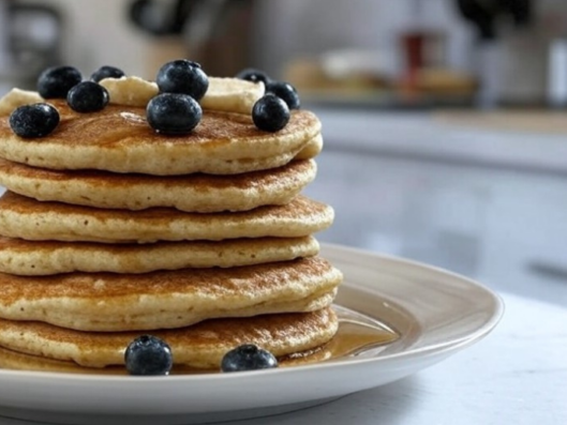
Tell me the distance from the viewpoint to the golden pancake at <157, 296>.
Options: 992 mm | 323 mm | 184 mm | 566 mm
566 mm
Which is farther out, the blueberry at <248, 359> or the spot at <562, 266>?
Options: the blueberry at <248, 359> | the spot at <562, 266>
the spot at <562, 266>
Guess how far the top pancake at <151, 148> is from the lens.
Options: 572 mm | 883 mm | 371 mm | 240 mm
572 mm
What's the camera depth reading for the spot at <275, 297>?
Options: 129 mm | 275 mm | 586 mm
586 mm
